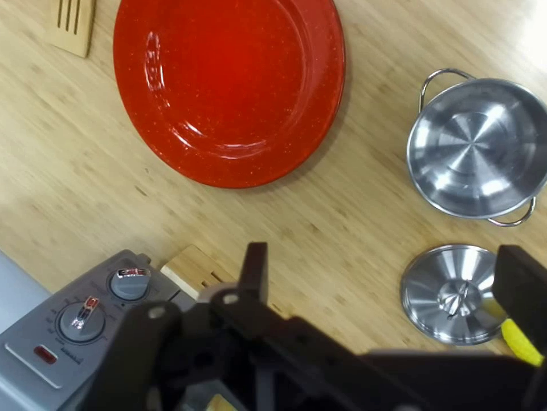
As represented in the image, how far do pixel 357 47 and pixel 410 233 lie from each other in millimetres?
205

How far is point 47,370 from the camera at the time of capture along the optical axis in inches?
14.28

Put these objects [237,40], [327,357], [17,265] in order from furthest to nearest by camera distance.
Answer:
[17,265] → [237,40] → [327,357]

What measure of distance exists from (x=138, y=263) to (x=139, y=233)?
0.362 ft

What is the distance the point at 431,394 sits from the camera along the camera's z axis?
0.264 feet

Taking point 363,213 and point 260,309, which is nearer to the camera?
point 260,309

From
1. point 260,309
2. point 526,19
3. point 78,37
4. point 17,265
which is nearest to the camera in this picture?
point 260,309

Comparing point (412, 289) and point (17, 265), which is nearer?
point (412, 289)

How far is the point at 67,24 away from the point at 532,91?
0.519 m

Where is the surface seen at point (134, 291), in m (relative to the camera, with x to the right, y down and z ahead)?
(-0.141, 0.088, 0.442)

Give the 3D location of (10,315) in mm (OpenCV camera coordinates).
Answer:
(-392, 166, 661)

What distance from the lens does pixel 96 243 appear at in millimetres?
617

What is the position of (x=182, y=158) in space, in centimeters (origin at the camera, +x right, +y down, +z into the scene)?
(-10.6, -5.5, 50.4)

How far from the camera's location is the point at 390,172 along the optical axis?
439mm

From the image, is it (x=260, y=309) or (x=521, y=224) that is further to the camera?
(x=521, y=224)

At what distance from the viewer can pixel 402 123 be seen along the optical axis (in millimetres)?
418

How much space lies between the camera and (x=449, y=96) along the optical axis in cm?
37.7

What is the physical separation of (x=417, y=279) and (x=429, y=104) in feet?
0.638

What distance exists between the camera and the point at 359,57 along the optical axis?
16.29 inches

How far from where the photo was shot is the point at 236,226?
0.524 metres

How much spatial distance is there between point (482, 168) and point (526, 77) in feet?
0.292

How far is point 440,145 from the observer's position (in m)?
0.390

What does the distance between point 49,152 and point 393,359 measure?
2.008 ft
